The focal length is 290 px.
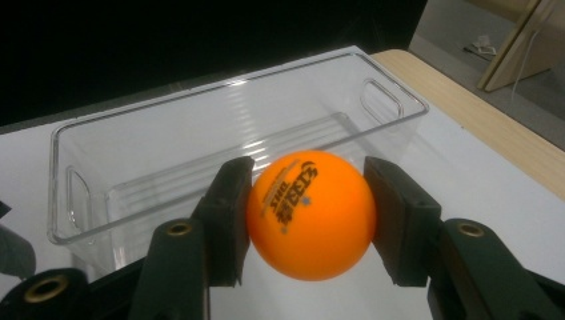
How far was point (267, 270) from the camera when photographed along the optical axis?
0.211m

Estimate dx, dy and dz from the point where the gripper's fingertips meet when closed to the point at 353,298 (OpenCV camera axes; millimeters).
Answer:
(41, 89, 87)

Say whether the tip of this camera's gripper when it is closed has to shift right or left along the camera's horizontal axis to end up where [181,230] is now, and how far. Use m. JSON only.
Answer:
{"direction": "left", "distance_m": 0.033}

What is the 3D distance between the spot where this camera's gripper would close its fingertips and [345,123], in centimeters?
21.7

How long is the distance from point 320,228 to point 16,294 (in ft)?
0.203

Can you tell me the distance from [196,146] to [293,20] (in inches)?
44.38

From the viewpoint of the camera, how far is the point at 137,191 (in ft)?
0.821

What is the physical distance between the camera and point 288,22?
4.005ft

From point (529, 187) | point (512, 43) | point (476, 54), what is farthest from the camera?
point (476, 54)

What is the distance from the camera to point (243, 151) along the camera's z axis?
28.4 centimetres

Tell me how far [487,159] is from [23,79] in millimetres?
1287

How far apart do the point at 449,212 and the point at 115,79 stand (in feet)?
3.970

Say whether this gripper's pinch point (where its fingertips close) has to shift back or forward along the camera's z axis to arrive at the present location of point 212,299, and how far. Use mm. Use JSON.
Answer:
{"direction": "forward", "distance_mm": 84}

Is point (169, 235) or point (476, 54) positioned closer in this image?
point (169, 235)

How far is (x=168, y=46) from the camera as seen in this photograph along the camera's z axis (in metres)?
1.087

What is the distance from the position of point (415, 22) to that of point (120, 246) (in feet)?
4.588

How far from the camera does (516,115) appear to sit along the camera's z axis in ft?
4.710

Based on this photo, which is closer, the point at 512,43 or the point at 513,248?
the point at 513,248

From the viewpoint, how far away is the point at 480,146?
0.988ft

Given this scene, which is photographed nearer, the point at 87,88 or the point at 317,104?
the point at 317,104

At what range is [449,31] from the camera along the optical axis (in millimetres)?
2008

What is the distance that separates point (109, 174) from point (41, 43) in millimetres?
965

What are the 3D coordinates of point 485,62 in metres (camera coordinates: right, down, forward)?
(1.244, -0.597, 1.755)

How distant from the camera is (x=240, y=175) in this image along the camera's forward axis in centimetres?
8.6

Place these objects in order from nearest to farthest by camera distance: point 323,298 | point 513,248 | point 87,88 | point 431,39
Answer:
point 323,298 < point 513,248 < point 87,88 < point 431,39

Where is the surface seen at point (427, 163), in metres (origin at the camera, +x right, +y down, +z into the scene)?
(0.142, 0.004, 0.283)

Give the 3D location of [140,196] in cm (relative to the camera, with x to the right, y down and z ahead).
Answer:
(-12.1, 3.2, 24.7)
